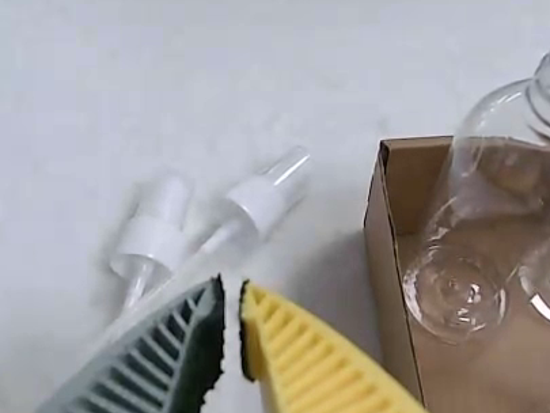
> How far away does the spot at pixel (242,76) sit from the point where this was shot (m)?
approximately 0.31 meters
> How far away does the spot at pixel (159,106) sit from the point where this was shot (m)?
approximately 0.29 meters
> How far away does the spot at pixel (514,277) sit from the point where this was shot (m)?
approximately 0.23 meters
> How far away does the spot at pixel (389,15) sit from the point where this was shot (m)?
approximately 0.34 meters
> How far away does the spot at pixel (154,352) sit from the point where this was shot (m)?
approximately 0.11 meters
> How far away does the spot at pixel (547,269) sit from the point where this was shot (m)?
approximately 0.24 meters
